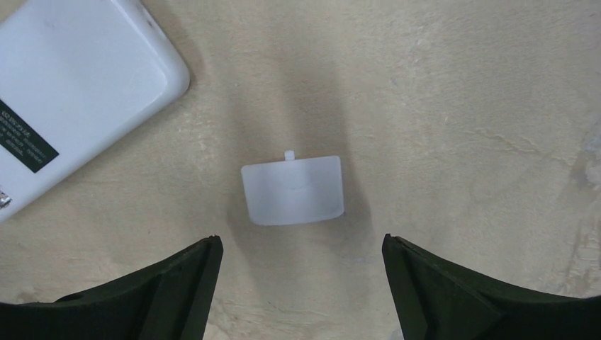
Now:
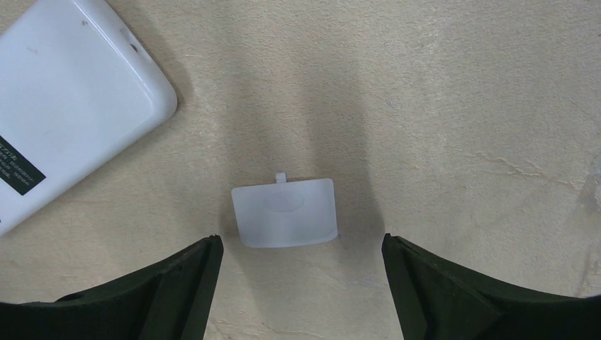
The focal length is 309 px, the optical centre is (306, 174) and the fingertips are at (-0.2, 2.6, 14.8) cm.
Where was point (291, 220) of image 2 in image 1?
[299, 197]
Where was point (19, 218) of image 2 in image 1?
[29, 198]
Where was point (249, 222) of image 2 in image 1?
[258, 200]
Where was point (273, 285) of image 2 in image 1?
[280, 263]
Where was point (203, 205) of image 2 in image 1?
[212, 184]
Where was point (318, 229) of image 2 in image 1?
[325, 206]
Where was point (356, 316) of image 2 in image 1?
[360, 293]
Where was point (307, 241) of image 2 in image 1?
[314, 218]
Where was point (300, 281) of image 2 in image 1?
[307, 259]
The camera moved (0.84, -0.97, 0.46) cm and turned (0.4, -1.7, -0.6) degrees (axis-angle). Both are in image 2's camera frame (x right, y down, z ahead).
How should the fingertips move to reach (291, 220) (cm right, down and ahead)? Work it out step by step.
In image 1: (299, 197)
Lens distortion: small
With the camera's turn undone = (299, 197) rotated by (-0.4, 1.7, 0.6) degrees = (308, 199)
Parallax in y = 199 - 220 = -21 px
Pixels from centre = 199 - 174 = 25 px
Depth = (focal length * move down - pixels from centre * move ahead) / parallax = (309 * (-0.97) - 25 * 0.46) / (-21) = (-299.73 - 11.5) / (-21) = -311.23 / (-21) = 14.8 cm
Right of the camera = (x - centre x) * depth / focal length = (291 - 306) * 14.8 / 309 = -0.7 cm
Down from the camera = (y - centre y) * depth / focal length = (220 - 174) * 14.8 / 309 = 2.2 cm
Offset = (right, down, depth) - fingertips = (-0.7, 2.2, 14.8) - (-0.2, 2.6, 14.8) = (-0.5, -0.4, 0.0) cm
If I closed now, would that point be between the fingertips? yes
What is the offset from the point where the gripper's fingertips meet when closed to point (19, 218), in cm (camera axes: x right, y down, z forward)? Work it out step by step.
In image 1: (29, 198)
Lens distortion: small
With the camera's turn undone = (29, 198) rotated by (-0.4, 1.7, 0.6) degrees = (45, 197)
Parallax in x = 45 - 19 = 26 px
Pixels from centre = 45 - 306 = -261 px
Depth = (focal length * move right - pixels from centre * move ahead) / parallax = (309 * 0.84 - (-261) * 0.46) / 26 = (259.56 - (-120.06)) / 26 = 379.62 / 26 = 14.6 cm
Right of the camera: about -13.8 cm
Down from the camera: about 2.1 cm
Offset = (right, down, depth) - fingertips = (-13.8, 2.1, 14.6) - (-0.2, 2.6, 14.8) = (-13.6, -0.5, -0.2) cm
If I closed now, would that point be between the fingertips? no
